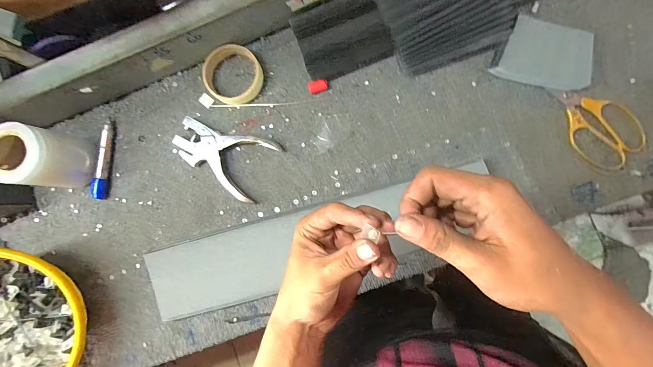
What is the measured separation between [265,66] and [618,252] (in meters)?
1.52

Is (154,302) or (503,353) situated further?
(154,302)

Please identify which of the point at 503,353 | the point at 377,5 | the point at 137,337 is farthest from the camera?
the point at 137,337

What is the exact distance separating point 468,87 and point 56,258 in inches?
26.58

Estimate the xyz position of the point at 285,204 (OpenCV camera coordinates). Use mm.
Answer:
(-61, 32, 463)

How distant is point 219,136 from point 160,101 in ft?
0.40

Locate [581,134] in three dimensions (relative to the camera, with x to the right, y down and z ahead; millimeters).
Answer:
(354, -69, 430)

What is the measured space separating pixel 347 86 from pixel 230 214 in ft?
0.86

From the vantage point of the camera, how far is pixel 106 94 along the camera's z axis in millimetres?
478

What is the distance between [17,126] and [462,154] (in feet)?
1.90

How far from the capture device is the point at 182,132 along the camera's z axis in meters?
0.48

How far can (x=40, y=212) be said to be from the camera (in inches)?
18.96

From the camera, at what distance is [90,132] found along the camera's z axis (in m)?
0.49

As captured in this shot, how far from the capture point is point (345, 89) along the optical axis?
18.47 inches

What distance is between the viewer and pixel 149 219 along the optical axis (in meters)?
0.48

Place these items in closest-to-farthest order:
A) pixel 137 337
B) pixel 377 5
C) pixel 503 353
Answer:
pixel 503 353 < pixel 377 5 < pixel 137 337

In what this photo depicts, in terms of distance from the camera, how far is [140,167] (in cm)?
48.2

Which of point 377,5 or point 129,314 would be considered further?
point 129,314

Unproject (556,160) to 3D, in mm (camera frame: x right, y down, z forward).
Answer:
(324, -33, 437)

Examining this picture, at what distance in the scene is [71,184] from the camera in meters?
0.46

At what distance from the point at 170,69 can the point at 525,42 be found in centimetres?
51.4

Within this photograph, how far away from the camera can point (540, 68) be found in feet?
1.43
